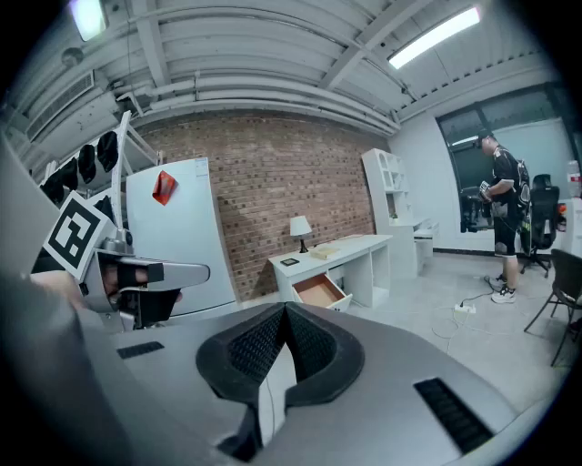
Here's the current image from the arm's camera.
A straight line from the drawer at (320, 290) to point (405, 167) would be 2.9 m long.
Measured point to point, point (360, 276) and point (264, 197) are 1.3 m apart.
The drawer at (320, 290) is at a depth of 1.0 m.
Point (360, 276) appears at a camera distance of 1.3 m.
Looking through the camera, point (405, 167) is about 2.0 m away.
